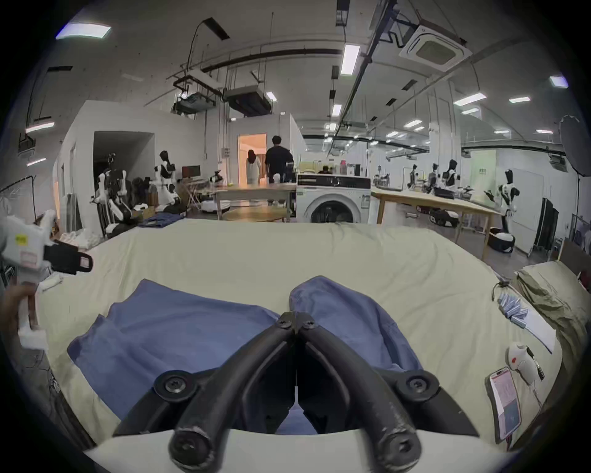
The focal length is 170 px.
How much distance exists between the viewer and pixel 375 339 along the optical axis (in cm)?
24.3

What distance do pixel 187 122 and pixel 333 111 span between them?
214.15 inches

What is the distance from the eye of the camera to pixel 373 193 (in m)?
1.282

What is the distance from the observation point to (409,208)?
4614mm

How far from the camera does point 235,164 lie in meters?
6.003

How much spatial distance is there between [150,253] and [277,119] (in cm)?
644.8

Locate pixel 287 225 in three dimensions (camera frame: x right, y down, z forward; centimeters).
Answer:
(-4.5, -5.8, 93.4)

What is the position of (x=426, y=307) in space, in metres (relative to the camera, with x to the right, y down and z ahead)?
(0.309, 0.168, 0.315)

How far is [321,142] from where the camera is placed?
7400 mm

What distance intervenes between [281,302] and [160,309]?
283 mm

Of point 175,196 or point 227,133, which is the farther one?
point 227,133

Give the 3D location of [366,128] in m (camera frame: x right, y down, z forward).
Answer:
(3.336, -5.078, 6.815)

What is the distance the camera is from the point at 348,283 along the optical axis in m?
0.431

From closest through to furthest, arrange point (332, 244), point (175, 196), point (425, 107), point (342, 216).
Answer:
point (332, 244) → point (342, 216) → point (175, 196) → point (425, 107)

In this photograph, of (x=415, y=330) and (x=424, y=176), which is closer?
(x=415, y=330)

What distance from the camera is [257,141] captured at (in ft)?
19.712

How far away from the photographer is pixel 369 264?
51.7 cm

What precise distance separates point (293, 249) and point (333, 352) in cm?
56.7

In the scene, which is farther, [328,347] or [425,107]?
[425,107]

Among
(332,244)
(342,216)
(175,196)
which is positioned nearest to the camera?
(332,244)

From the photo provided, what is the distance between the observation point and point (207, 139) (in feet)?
16.547

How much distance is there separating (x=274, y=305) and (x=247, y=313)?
0.063 metres

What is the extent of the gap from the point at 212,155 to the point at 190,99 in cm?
214.2
